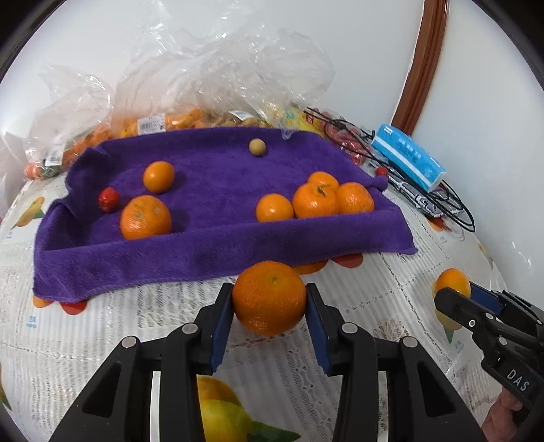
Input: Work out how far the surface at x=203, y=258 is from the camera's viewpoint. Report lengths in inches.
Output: 5.2 inches
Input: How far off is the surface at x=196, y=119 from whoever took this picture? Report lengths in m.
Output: 0.299 metres
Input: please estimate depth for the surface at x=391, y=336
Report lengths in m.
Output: 0.133 metres
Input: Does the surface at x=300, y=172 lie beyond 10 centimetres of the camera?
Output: yes
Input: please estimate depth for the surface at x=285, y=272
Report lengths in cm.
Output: 11.0 centimetres
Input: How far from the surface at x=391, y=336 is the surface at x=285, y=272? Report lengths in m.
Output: 0.112 metres
